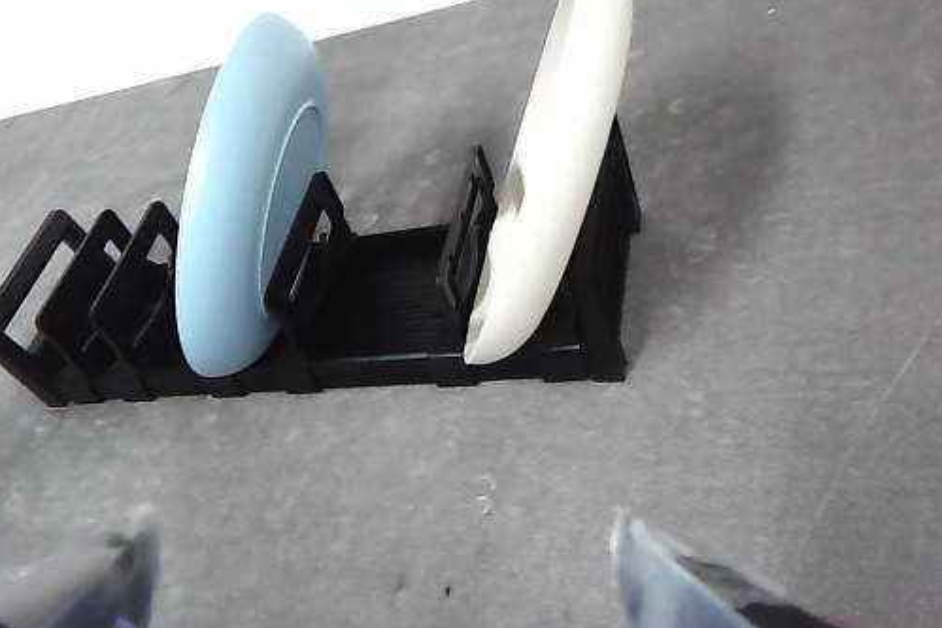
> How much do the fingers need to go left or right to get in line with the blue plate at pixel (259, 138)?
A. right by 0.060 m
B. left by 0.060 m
B
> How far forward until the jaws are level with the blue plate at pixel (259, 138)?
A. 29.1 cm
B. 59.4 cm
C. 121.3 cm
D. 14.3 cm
A
